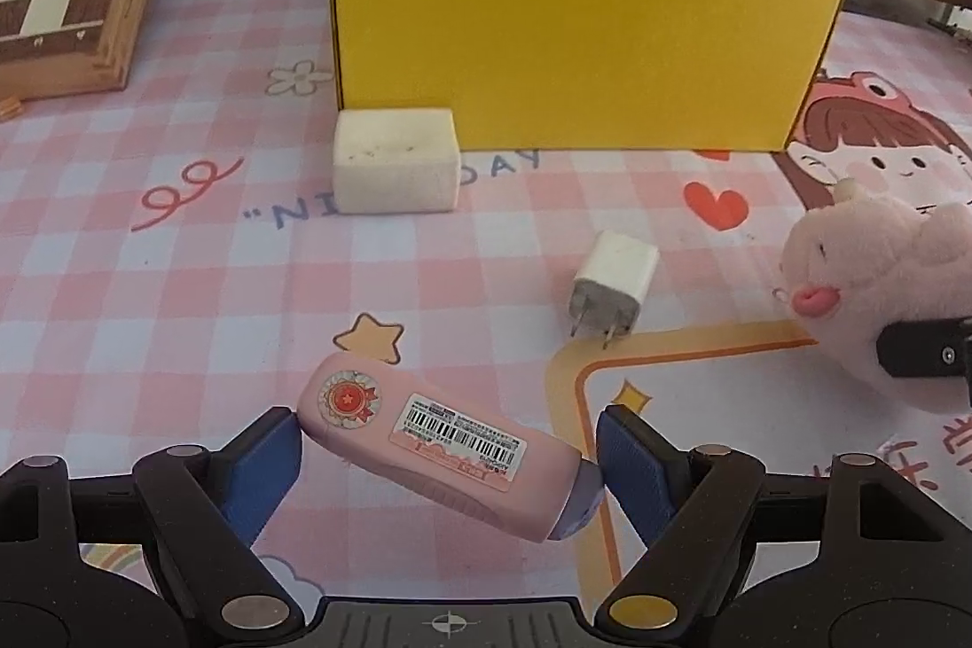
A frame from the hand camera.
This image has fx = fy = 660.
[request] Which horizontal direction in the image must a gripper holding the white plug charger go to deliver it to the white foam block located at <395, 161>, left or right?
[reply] left
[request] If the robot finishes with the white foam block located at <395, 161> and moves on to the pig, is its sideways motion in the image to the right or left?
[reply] right
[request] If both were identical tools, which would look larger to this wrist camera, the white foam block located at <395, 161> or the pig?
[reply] the pig
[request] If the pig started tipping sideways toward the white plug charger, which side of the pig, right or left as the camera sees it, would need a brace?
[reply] left
